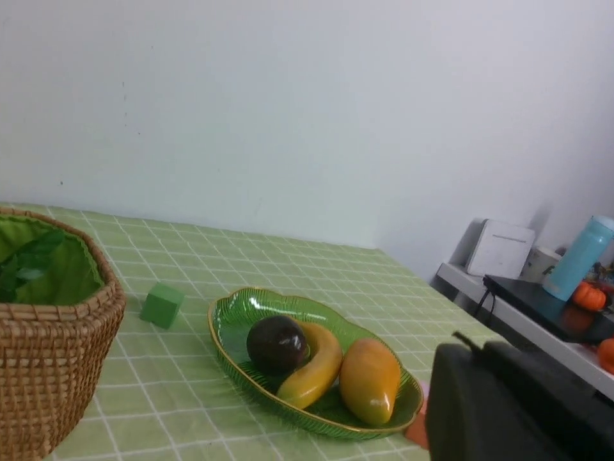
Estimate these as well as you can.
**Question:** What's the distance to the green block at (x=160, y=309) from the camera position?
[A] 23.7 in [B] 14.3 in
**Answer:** [A]

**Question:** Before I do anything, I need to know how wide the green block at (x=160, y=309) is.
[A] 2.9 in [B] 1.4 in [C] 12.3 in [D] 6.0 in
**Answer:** [B]

